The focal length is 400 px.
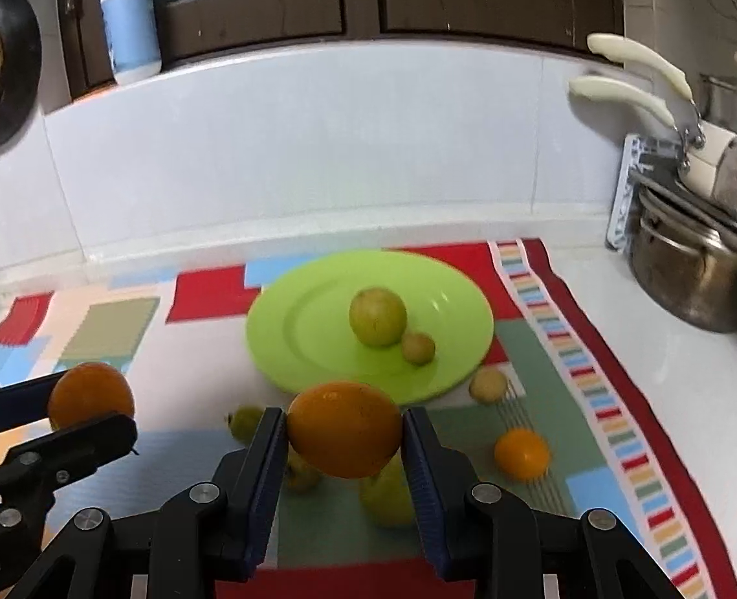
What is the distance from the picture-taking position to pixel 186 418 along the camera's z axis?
0.281 metres

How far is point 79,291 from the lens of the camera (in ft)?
1.417

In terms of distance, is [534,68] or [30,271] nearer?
[534,68]

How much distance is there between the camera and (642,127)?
412 millimetres

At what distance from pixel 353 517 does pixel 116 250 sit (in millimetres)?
430

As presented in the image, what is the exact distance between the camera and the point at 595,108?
0.399m

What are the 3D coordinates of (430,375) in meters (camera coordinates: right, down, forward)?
(0.047, 0.058, 0.296)

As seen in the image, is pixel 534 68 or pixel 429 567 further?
pixel 534 68

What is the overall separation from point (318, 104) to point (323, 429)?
0.363 meters

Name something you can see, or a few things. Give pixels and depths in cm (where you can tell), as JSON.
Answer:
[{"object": "large yellow-green round fruit", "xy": [378, 316], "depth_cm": 31.7}, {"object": "shiny lime-green round plate", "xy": [307, 331], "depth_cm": 35.7}, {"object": "small tan fruit", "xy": [488, 384], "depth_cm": 27.9}, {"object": "steel pot", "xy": [690, 272]}, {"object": "small bright orange", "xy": [522, 452], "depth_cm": 22.2}, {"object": "small brownish-green ball-shaped fruit", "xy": [417, 348], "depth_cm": 30.9}]

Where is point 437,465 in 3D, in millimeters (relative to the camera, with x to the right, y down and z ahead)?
(17, 38, 86)

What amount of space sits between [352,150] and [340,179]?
0.117ft

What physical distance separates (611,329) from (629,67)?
0.391 m

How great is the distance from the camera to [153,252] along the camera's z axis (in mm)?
435

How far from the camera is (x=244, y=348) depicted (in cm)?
35.0

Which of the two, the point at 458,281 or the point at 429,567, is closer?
the point at 429,567

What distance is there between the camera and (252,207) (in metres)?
0.435

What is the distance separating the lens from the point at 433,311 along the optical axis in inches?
14.66
